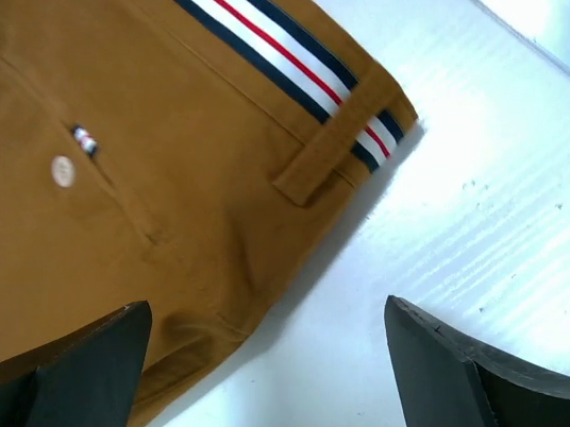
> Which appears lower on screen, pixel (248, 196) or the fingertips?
the fingertips
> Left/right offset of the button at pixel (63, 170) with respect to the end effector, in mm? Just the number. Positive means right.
-99
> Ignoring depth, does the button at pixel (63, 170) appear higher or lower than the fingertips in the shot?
higher
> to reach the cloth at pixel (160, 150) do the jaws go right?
no
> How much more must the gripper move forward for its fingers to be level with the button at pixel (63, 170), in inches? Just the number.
3.1
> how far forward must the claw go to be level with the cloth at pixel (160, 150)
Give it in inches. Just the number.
2.6
